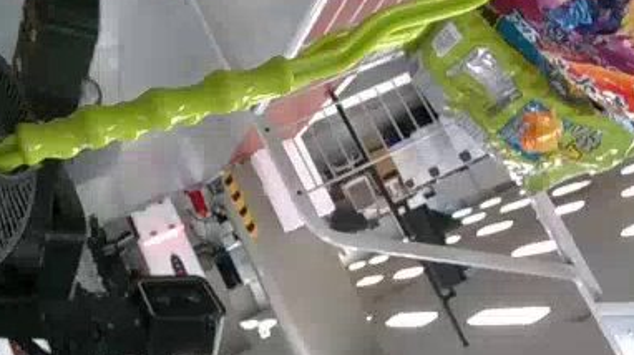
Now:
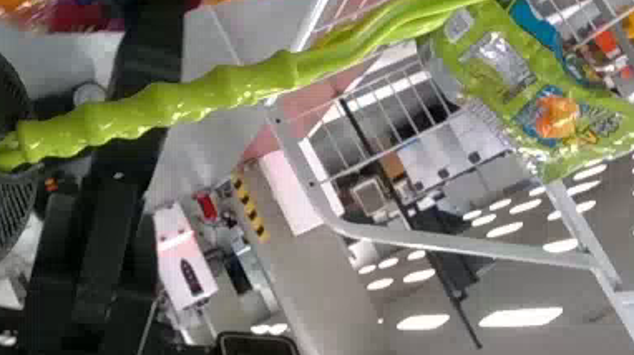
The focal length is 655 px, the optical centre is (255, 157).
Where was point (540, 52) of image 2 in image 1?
[525, 68]
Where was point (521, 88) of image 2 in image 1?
[507, 103]
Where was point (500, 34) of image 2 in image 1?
[487, 49]
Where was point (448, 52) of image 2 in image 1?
[436, 65]
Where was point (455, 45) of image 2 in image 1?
[443, 59]
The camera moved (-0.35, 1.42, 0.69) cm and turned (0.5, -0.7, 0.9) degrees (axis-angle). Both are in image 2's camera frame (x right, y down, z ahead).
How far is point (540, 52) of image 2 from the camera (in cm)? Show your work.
Same point in image 1: (525, 68)
Lens distortion: small
Corrected for the turn = (525, 68) rotated by (-0.5, 0.7, -0.9) degrees = (533, 69)
Disparity in y = 69 - 52 = 17 px
Pixels from centre = 69 - 157 = -88 px
Depth = (focal length · move down - pixels from centre · move ahead) / disparity = (655 · 1.42 - (-88) · 0.69) / 17 = (930.1 - (-60.72)) / 17 = 990.82 / 17 = 58.3 cm
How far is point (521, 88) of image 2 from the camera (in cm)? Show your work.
Same point in image 1: (507, 103)
Lens distortion: small
Corrected for the turn = (507, 103) rotated by (-0.5, 0.7, -0.9) degrees = (515, 104)
Disparity in y = 104 - 88 = 16 px
Pixels from centre = 104 - 157 = -53 px
Depth = (focal length · move down - pixels from centre · move ahead) / disparity = (655 · 1.42 - (-53) · 0.69) / 16 = (930.1 - (-36.57)) / 16 = 966.67 / 16 = 60.4 cm
